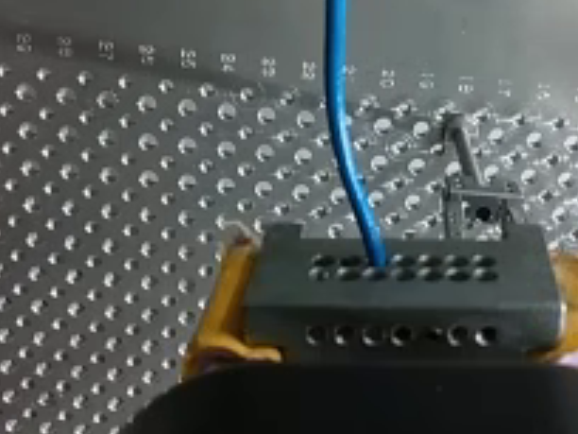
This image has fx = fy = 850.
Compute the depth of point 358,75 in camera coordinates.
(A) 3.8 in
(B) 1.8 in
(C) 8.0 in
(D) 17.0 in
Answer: (D)
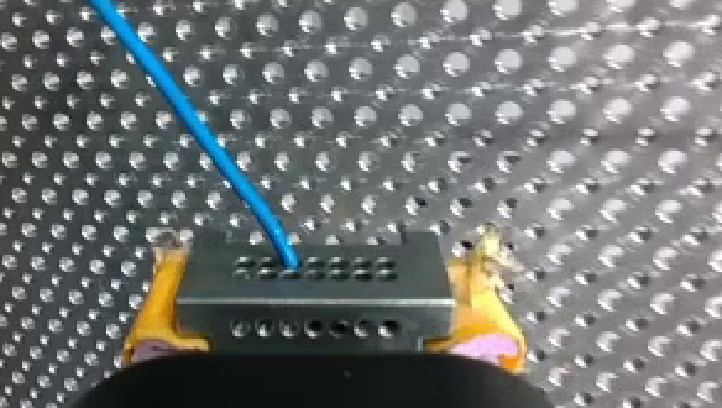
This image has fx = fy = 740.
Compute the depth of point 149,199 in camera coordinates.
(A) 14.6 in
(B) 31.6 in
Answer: (A)
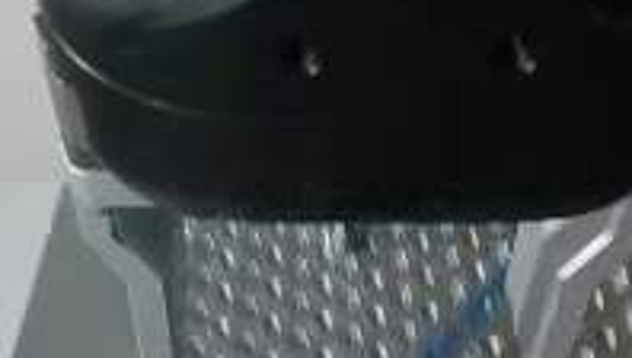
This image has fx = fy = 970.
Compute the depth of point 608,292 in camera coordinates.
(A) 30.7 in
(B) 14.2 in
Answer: (B)
